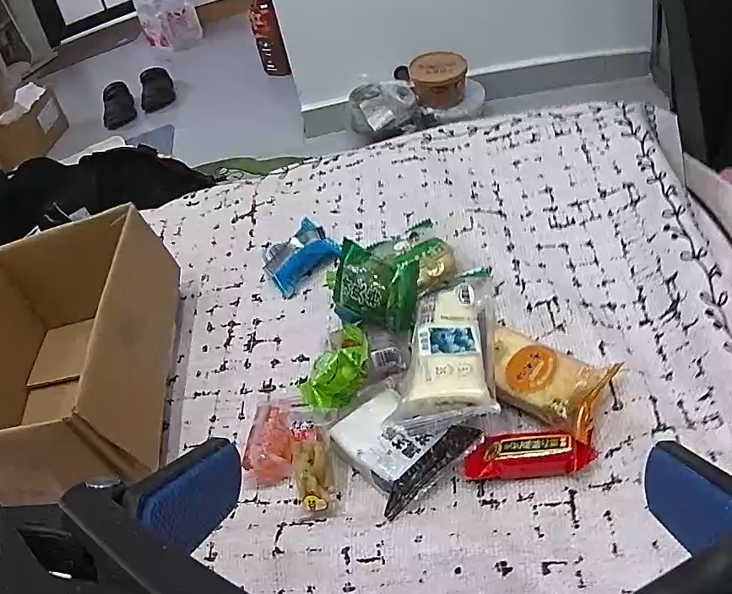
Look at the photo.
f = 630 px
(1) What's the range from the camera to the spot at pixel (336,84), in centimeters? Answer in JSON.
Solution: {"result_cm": 154.1}
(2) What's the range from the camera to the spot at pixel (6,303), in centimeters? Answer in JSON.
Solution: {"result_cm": 48.3}
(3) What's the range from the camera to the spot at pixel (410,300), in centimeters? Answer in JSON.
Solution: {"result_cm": 39.5}
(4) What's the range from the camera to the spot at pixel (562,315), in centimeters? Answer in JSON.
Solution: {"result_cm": 37.8}
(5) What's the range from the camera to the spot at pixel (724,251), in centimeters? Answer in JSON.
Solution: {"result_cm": 37.2}
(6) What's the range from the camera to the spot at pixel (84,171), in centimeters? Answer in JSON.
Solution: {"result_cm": 124.9}
